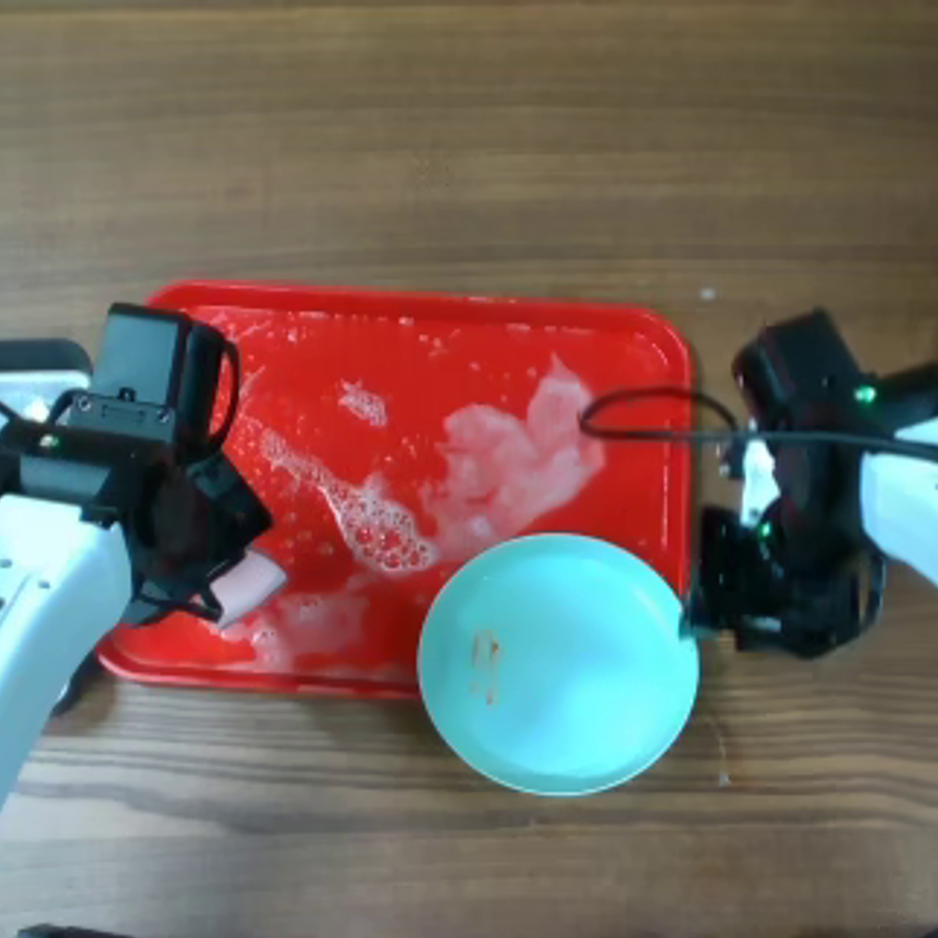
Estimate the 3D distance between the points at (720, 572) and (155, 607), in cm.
32.1
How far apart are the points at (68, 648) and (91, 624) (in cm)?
1.8
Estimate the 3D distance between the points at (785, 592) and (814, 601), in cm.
2.0
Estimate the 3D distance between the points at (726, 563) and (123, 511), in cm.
36.6
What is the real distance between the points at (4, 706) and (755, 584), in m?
0.43
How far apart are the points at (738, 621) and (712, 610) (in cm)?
2.2
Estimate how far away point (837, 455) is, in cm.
62.6
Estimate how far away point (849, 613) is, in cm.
78.2
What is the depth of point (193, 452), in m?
0.75
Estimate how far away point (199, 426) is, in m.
0.66
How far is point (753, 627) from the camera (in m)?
0.77
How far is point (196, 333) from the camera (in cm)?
65.3
